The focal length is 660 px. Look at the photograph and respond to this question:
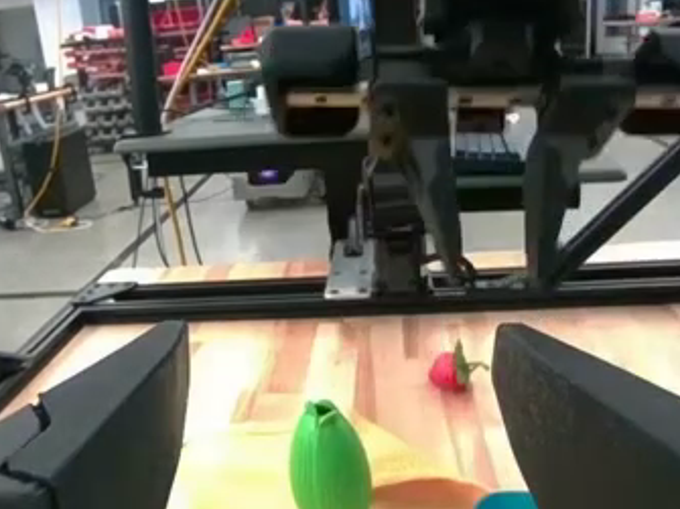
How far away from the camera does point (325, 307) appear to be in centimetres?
72.0

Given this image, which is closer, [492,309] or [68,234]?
[492,309]

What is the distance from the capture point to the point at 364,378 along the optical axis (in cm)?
59.9

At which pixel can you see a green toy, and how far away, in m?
(333, 475), 0.388 m

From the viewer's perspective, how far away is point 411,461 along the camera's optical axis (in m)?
0.459

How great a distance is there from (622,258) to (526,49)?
584 mm

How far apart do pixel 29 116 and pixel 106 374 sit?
500.7 cm

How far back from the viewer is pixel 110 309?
753mm

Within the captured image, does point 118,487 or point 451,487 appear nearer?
point 118,487

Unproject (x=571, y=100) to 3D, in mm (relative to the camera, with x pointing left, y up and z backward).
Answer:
(-90, 61, -263)

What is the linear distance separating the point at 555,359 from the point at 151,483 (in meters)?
0.056

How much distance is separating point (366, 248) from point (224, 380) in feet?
0.869

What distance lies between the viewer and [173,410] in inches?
3.67

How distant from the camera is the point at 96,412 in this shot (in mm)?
71

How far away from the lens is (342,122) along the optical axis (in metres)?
0.285

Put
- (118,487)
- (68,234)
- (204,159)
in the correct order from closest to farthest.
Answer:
(118,487) → (204,159) → (68,234)

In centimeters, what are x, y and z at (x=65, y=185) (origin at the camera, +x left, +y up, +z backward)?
(192.1, 48.3, -443.8)

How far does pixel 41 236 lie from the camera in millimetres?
4327
